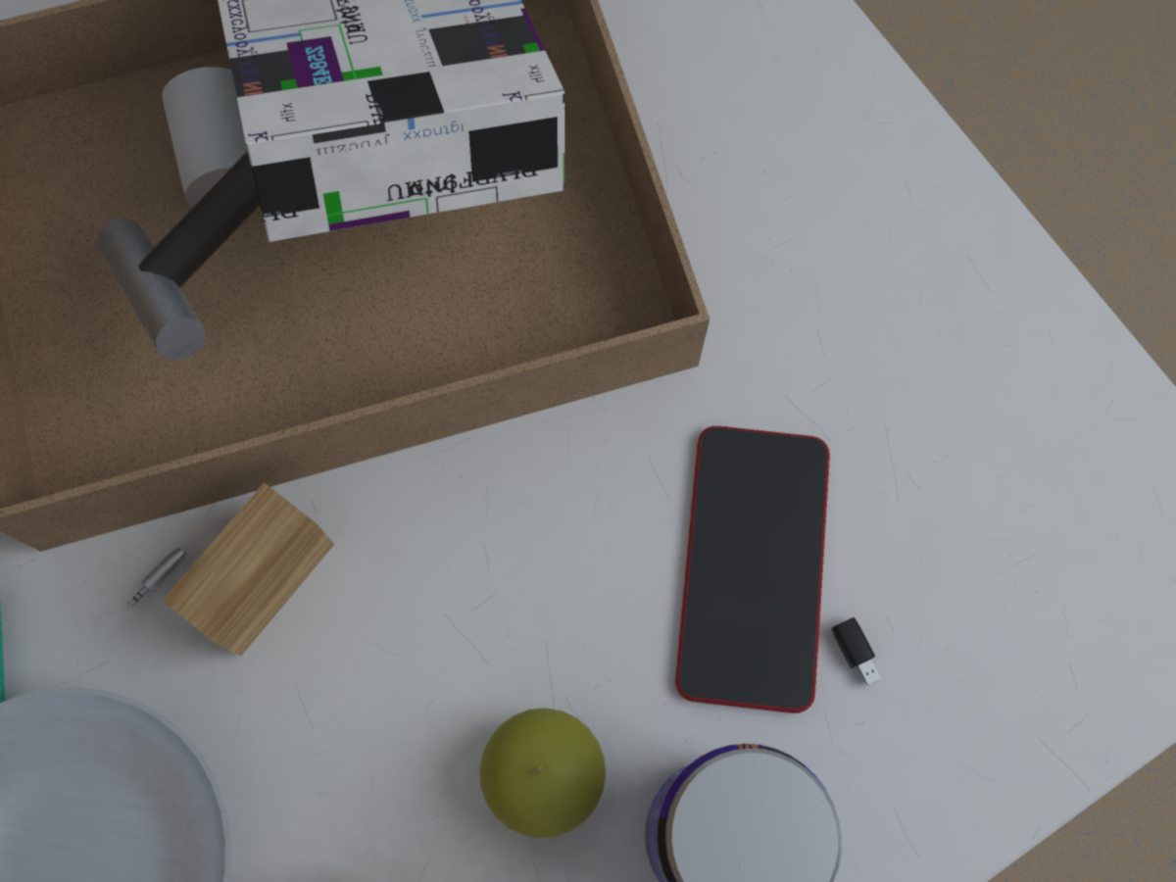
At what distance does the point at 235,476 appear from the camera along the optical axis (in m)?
0.719

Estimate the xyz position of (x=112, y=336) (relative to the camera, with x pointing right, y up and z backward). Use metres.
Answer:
(-0.288, 0.063, -0.778)

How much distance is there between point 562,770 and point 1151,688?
0.339 m

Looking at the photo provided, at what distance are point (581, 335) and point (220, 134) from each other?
0.802ft

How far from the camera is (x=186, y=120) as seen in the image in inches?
30.11

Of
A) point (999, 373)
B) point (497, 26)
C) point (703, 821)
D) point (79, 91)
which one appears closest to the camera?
point (703, 821)

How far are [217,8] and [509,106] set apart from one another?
10.95 inches

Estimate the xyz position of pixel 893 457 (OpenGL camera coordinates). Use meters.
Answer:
(0.181, -0.010, -0.760)

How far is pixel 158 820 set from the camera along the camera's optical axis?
2.281 ft

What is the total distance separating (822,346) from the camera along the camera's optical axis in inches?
30.73

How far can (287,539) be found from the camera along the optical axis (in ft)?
2.260

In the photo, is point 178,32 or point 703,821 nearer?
point 703,821

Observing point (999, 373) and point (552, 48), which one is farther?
point (552, 48)

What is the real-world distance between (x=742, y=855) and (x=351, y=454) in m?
0.324

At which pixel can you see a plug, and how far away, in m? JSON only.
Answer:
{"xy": [856, 649], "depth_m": 0.714}

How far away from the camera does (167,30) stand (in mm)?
803

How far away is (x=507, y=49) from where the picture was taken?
65.2 cm

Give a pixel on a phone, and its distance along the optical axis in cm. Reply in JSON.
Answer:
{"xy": [754, 570], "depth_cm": 73.2}

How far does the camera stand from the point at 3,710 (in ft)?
2.220
